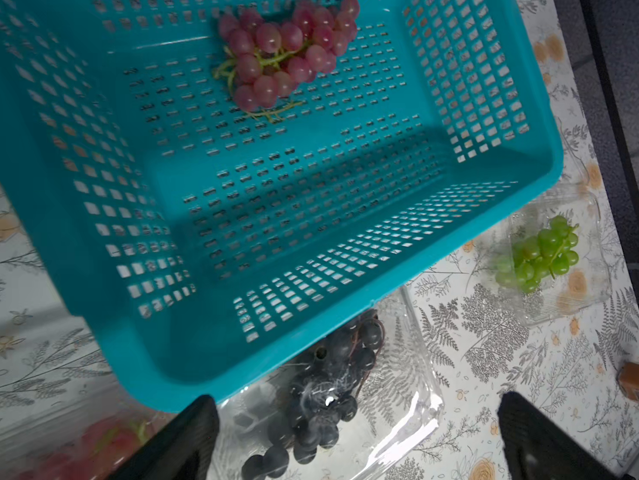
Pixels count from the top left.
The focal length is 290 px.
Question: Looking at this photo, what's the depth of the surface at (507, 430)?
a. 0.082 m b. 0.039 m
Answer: a. 0.082 m

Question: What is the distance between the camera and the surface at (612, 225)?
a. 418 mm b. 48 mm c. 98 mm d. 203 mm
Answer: a. 418 mm

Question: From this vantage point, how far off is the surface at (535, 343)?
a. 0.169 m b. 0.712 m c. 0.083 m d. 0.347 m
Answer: d. 0.347 m

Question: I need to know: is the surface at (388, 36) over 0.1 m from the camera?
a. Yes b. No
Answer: a. Yes

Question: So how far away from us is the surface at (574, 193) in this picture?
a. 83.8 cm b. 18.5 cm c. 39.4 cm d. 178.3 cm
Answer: c. 39.4 cm

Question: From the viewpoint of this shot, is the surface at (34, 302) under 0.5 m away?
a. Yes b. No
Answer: a. Yes

